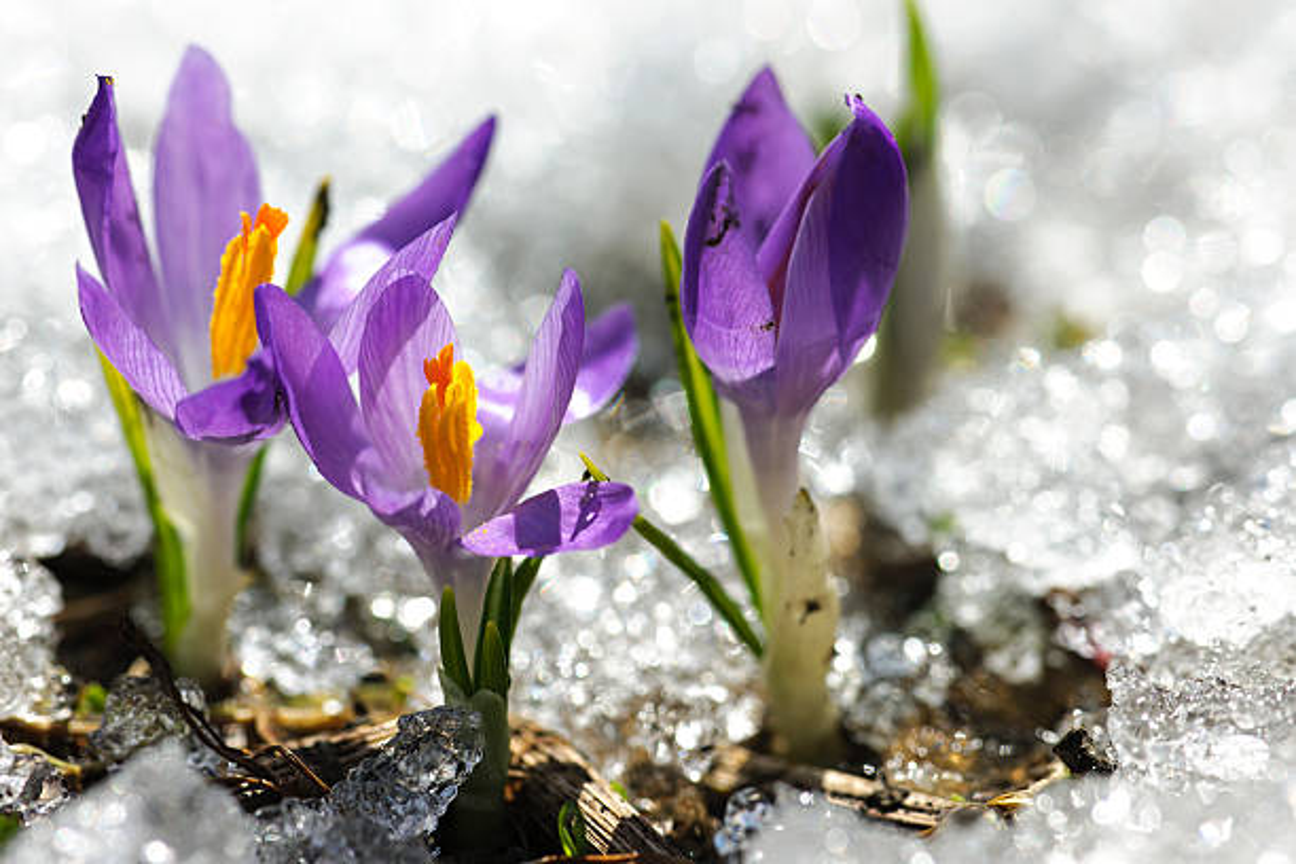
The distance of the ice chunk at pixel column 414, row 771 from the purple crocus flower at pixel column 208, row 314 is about 7 cm.
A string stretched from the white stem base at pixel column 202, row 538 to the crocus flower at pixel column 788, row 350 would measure 9 cm.
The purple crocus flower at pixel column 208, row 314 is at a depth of 27 cm.
